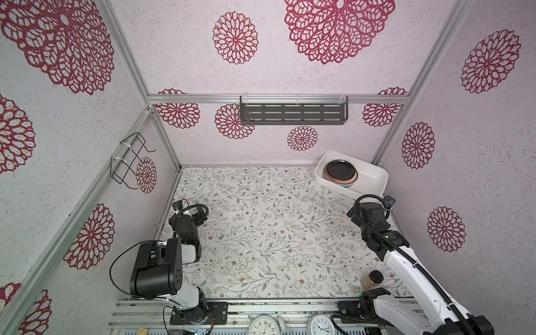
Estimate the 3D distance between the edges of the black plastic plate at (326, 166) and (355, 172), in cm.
15.8
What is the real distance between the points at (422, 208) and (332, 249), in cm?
44.0
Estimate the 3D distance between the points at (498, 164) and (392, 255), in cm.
44.0
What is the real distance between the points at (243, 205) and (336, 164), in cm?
55.7
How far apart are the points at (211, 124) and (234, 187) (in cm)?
34.9
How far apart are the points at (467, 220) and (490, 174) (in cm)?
17.2
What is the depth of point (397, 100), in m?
0.96
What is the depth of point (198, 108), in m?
1.00
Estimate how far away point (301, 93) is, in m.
0.96
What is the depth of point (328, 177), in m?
1.11
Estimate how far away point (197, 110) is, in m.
1.01
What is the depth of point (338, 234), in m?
0.96
